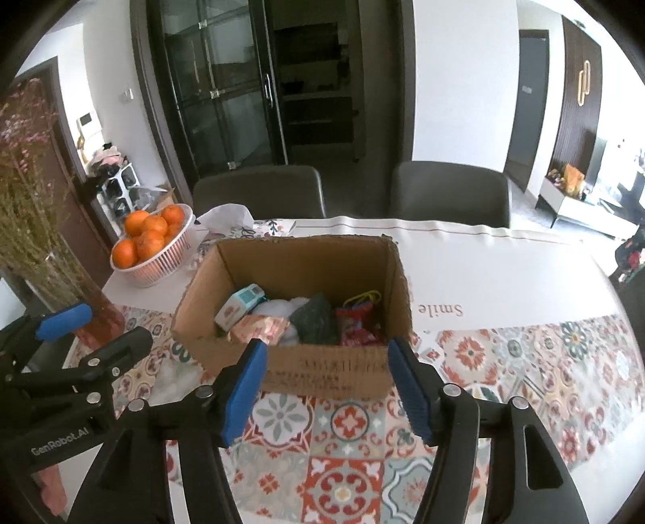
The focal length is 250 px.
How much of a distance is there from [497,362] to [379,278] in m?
0.24

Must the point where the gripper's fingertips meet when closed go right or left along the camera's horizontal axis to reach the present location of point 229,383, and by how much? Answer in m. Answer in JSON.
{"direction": "left", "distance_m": 0.039}

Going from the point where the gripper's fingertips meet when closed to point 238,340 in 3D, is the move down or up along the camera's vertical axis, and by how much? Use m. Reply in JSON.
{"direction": "down", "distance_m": 0.035}

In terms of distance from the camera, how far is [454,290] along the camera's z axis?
16.22 inches

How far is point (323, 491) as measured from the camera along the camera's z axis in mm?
220

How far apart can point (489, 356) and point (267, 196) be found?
58.6 centimetres

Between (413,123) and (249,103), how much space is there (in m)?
0.92

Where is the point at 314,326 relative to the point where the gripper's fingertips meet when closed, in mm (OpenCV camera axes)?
(-16, 24, 177)

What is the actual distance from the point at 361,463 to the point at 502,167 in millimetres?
1612

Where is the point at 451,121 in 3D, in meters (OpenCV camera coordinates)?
(0.655, -0.819, 0.993)

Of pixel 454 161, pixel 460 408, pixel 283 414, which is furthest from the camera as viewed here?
pixel 454 161

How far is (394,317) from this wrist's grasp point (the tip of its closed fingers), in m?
0.17

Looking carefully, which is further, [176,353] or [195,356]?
[176,353]

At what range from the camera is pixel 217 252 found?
0.32 metres

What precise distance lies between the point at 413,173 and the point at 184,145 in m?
1.54

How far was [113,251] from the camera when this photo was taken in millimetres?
405

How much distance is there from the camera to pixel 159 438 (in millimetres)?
61

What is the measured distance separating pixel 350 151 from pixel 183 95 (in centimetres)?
210.5

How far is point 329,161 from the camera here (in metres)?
2.55

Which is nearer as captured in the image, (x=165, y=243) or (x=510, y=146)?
(x=165, y=243)

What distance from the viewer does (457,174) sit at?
553 mm

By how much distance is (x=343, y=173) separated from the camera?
2.33 meters

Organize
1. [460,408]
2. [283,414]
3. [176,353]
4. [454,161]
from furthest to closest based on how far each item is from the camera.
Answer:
[454,161]
[176,353]
[283,414]
[460,408]

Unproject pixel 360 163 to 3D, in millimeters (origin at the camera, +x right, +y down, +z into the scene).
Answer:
(223, -754, 1505)

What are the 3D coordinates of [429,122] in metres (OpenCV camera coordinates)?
(0.538, -0.804, 1.026)

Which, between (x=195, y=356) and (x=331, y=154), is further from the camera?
(x=331, y=154)

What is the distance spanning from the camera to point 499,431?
60mm
